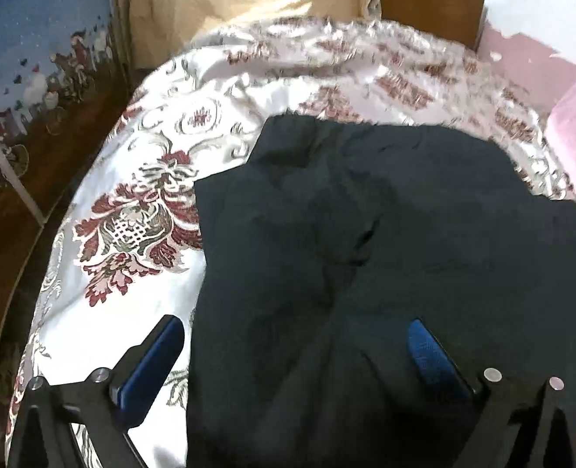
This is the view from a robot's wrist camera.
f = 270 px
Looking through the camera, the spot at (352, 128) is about 21.3 cm away.
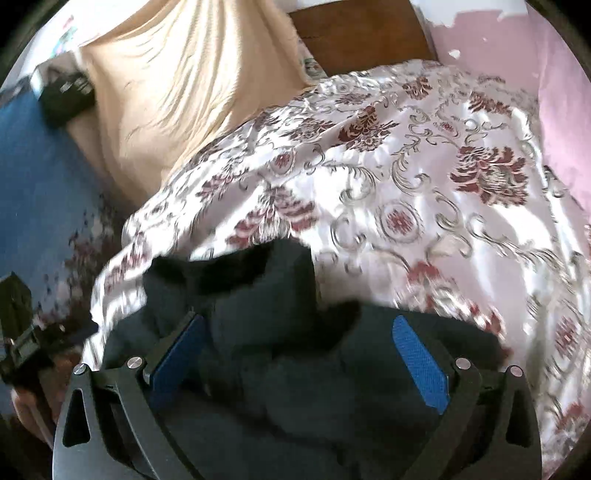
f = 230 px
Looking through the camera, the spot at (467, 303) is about 18.0 cm away.
